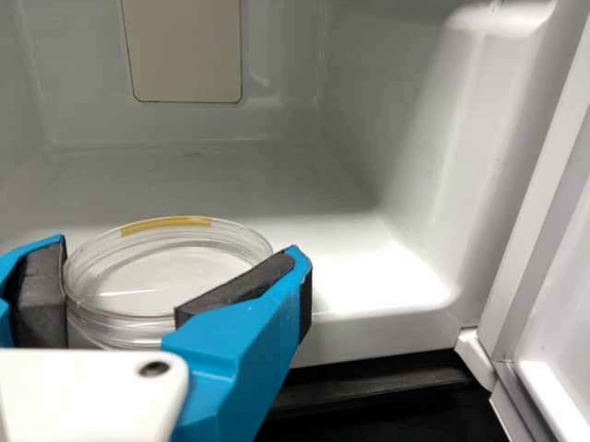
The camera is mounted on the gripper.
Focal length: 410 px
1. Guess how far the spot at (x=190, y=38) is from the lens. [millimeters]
Close to 388 mm.
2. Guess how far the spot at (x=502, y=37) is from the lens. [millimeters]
Close to 171 mm.
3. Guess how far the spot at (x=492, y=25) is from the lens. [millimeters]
Close to 177 mm.
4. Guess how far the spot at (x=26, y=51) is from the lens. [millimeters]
Close to 366 mm.
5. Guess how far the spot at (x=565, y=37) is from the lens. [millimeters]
Close to 149 mm.
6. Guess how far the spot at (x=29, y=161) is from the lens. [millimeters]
Close to 368 mm.
